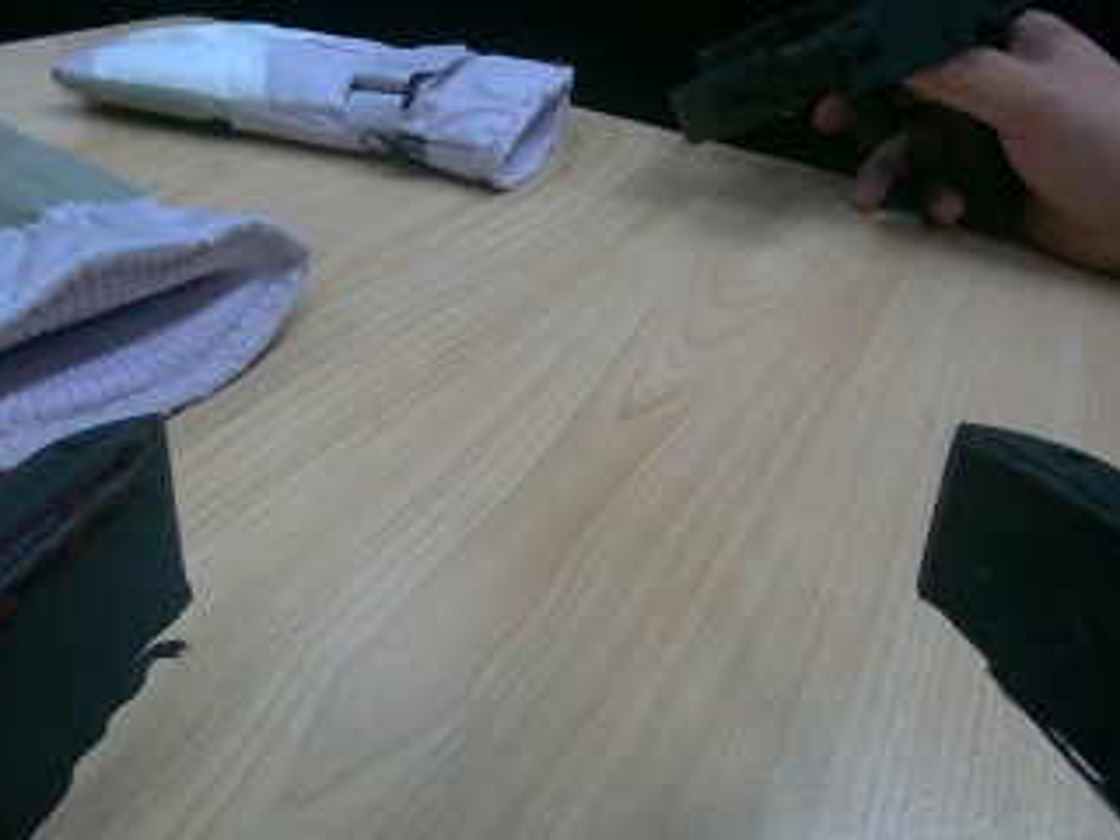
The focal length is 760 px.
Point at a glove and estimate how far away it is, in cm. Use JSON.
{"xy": [456, 110], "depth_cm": 31.5}
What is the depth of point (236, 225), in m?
0.197
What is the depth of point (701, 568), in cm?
16.4
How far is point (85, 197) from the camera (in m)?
0.232
